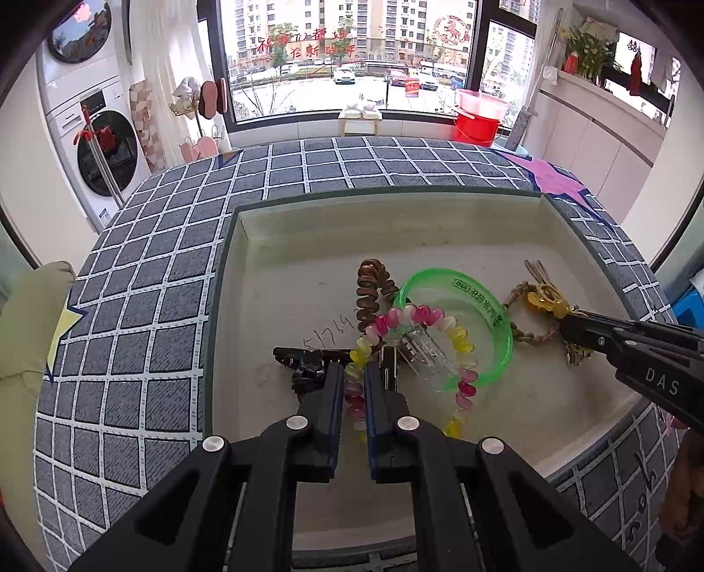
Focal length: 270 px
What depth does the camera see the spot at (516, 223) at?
About 21.9 centimetres
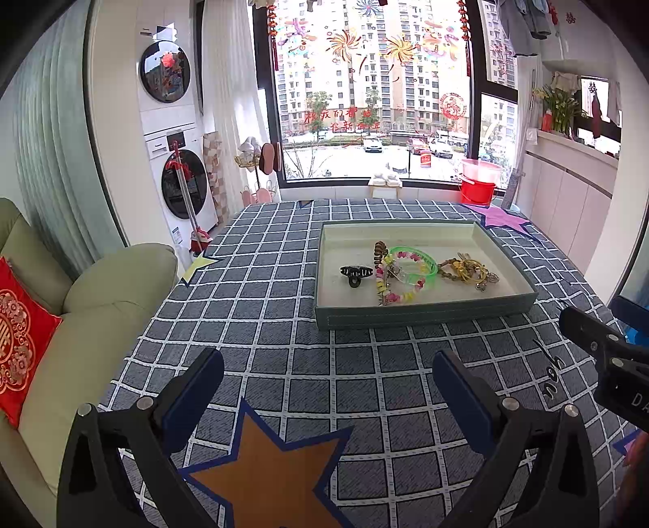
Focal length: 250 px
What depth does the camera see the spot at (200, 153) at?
About 155.1 centimetres
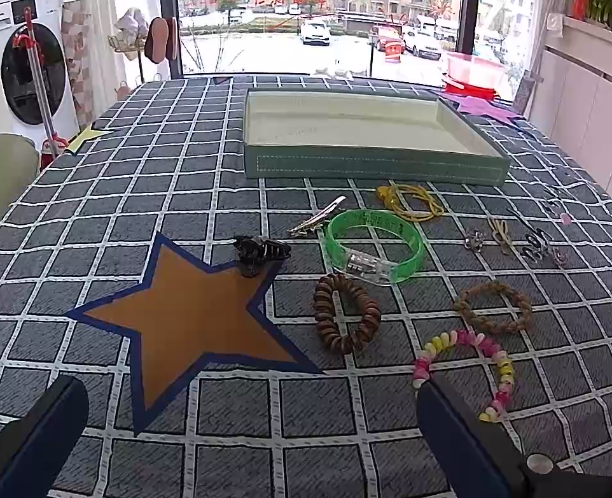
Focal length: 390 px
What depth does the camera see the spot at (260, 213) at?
About 32.3 centimetres
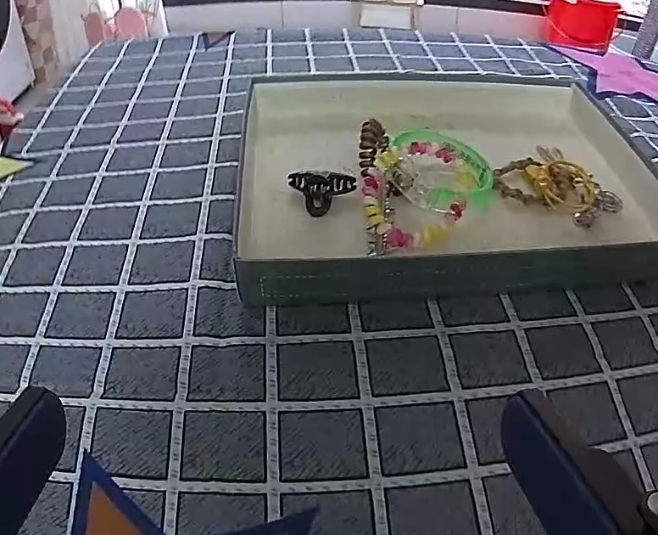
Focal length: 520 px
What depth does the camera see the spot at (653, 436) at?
About 21.6 centimetres
